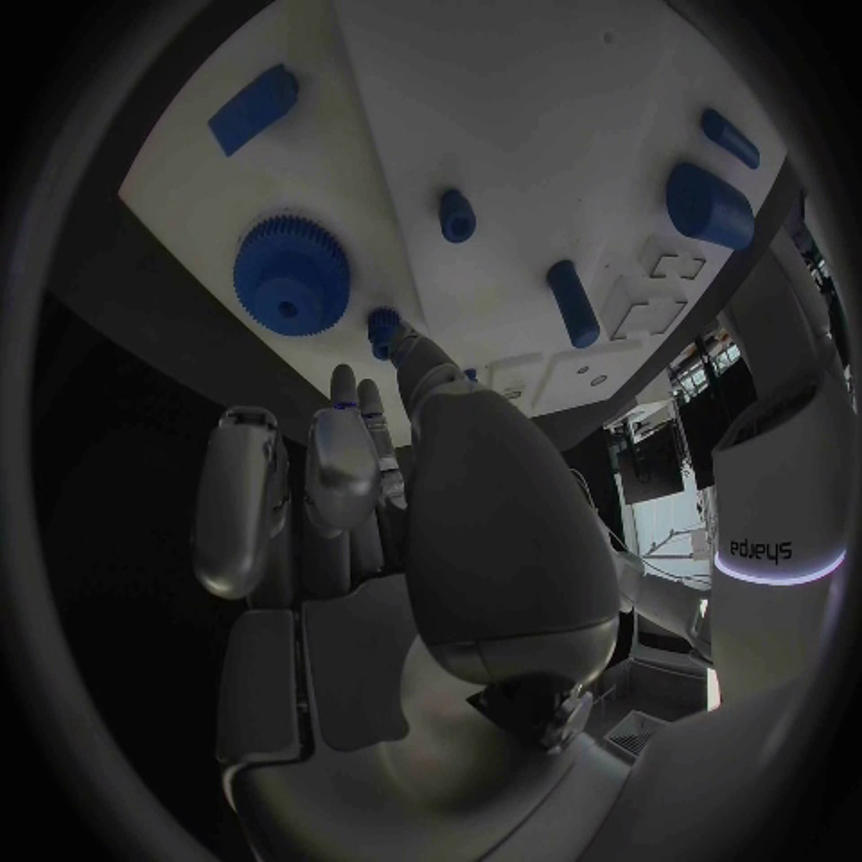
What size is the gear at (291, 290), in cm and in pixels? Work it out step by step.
Real span ≈ 5.2 cm
Edges: (291, 216), (291, 336)
Span in the image = 336 - 216 = 120 px
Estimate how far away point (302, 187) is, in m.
0.073
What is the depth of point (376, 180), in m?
0.079
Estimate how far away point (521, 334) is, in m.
0.181
